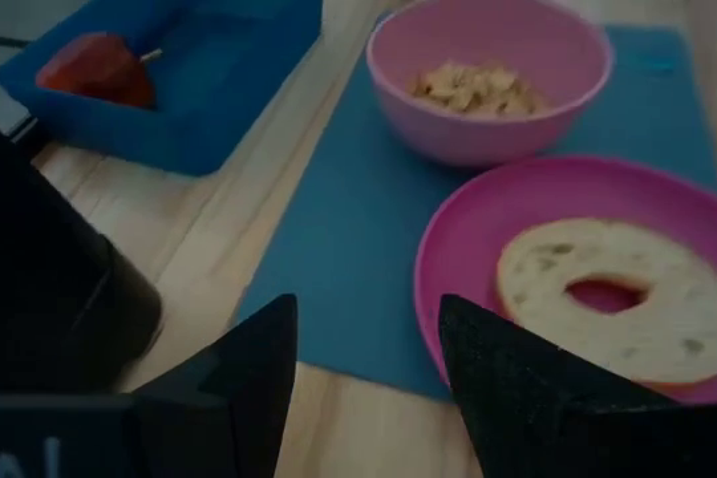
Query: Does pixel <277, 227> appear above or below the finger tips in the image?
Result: above
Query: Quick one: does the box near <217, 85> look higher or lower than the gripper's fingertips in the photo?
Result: higher
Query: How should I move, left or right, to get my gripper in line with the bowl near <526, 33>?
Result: right
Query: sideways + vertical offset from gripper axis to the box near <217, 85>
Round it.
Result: left: 9 cm / up: 6 cm
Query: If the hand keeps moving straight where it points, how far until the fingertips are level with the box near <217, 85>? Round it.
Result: about 22 cm
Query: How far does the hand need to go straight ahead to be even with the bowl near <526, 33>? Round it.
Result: about 25 cm
